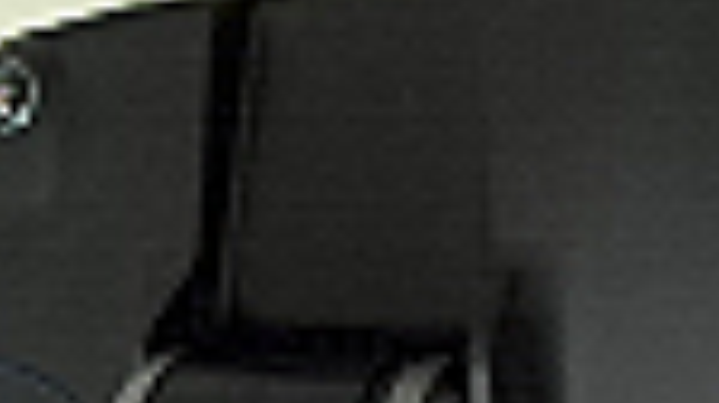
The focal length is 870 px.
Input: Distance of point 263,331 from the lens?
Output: 556 mm
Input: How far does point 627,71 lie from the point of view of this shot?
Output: 446 mm
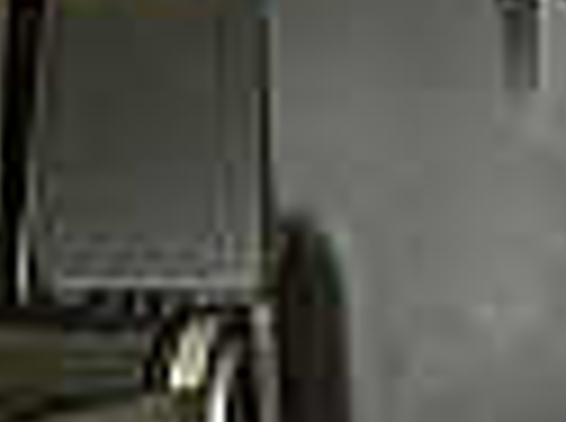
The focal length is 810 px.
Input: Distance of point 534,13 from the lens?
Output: 450 mm
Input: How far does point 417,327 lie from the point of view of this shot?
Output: 448 mm
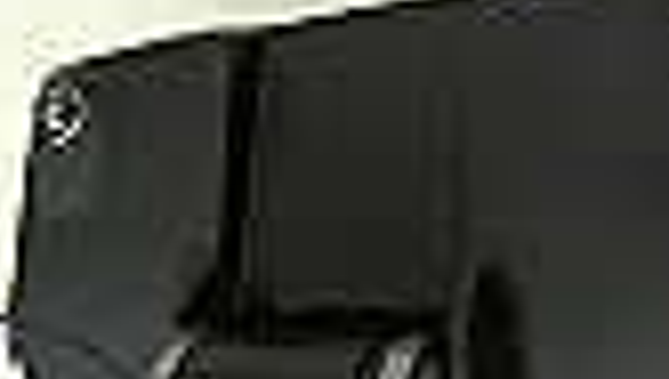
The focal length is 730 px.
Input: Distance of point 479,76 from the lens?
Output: 469 mm
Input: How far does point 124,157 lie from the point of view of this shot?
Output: 613 mm
